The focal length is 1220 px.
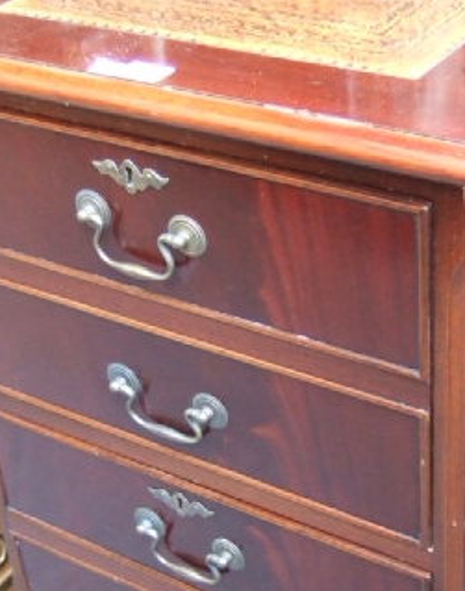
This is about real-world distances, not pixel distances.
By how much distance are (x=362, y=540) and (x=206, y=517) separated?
139 millimetres

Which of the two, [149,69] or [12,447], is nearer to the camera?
[149,69]

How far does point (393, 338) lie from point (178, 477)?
0.25 meters

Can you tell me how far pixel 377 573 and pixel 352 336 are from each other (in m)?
0.19

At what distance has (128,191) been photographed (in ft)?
2.50

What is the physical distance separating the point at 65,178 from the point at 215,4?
0.15m

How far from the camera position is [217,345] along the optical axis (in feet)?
2.57

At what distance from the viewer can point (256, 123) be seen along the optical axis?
26.1 inches

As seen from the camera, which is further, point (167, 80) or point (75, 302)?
point (75, 302)

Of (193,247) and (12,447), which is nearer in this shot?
(193,247)

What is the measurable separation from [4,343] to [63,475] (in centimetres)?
12

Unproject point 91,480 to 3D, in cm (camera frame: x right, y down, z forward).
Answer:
(-11, 15, 95)

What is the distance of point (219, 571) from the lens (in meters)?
0.90

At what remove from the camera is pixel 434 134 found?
625mm

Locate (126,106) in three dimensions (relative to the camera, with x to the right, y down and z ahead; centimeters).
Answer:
(-6, -11, 71)

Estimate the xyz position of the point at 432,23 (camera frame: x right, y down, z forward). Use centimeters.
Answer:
(12, -16, 75)

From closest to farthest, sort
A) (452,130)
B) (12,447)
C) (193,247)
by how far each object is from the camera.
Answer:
(452,130) → (193,247) → (12,447)

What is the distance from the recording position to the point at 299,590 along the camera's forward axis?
0.86 meters

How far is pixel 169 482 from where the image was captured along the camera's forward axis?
887 mm

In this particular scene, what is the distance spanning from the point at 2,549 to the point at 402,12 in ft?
2.17

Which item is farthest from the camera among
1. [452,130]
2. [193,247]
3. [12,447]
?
[12,447]

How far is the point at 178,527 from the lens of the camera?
0.91 m

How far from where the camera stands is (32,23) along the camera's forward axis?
821 millimetres
